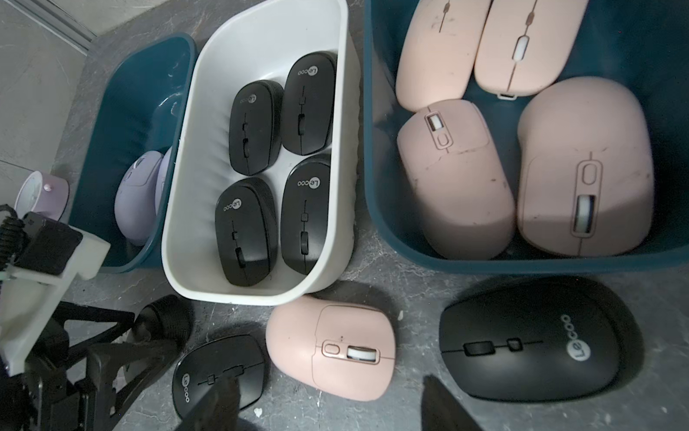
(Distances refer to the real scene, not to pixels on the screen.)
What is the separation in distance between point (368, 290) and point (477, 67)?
0.175 metres

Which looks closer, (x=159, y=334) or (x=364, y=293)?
(x=364, y=293)

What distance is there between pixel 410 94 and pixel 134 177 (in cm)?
31.6

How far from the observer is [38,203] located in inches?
16.78

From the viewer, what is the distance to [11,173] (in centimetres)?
51.4

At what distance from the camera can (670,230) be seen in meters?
0.150

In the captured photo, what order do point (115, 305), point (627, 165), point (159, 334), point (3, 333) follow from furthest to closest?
1. point (115, 305)
2. point (159, 334)
3. point (3, 333)
4. point (627, 165)

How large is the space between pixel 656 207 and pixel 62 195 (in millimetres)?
688

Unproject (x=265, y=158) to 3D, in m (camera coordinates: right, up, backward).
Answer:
(-0.077, 0.051, -0.277)

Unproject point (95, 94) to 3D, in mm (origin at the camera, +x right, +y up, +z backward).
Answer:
(-449, 203, -508)

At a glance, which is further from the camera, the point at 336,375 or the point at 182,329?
the point at 182,329

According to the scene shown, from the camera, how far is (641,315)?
0.168 metres

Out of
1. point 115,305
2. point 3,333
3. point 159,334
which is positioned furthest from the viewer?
point 115,305

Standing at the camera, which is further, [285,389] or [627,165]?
[285,389]

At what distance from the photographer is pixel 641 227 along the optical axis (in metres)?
0.157

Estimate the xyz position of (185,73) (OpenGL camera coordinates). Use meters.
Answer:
(-0.197, 0.163, -0.356)

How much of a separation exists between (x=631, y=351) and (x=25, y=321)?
1.189ft

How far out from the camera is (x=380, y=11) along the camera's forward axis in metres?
0.228

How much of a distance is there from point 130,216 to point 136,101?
0.507ft

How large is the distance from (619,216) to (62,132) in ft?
2.788

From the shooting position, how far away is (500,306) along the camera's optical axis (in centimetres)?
17.3

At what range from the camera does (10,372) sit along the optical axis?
0.595ft

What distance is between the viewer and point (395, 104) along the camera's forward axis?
239 mm
